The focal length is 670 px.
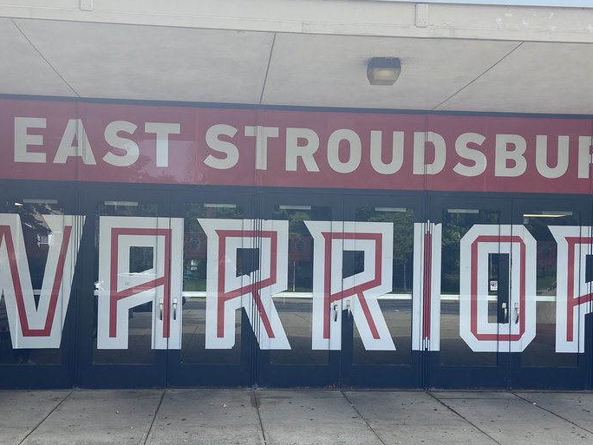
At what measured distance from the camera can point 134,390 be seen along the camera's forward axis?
8.19 metres

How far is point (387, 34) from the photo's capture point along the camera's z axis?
19.3 feet

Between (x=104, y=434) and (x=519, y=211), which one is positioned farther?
(x=519, y=211)

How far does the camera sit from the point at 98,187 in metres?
8.34

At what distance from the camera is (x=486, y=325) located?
8658 millimetres

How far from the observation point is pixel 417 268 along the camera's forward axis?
8645mm

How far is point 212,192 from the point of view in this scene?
8.47 meters

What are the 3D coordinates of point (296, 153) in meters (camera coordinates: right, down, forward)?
(-0.01, -0.87, 8.58)

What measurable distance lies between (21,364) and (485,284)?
19.5 feet

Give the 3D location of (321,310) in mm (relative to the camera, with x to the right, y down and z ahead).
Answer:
(315, 1132, 8505)

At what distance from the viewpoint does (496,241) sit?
28.6ft

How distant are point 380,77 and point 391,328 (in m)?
3.34

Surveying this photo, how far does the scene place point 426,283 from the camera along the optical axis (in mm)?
8633

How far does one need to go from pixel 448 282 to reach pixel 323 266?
1634 millimetres

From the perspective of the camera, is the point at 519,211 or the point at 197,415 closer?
the point at 197,415

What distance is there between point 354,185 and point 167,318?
289cm

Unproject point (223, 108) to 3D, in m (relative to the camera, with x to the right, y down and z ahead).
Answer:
(-0.92, -1.42, 8.55)

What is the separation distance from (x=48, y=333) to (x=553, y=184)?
6.68 metres

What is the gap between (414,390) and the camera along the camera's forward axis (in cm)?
850

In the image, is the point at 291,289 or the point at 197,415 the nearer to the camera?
the point at 197,415

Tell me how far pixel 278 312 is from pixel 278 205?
1363 millimetres
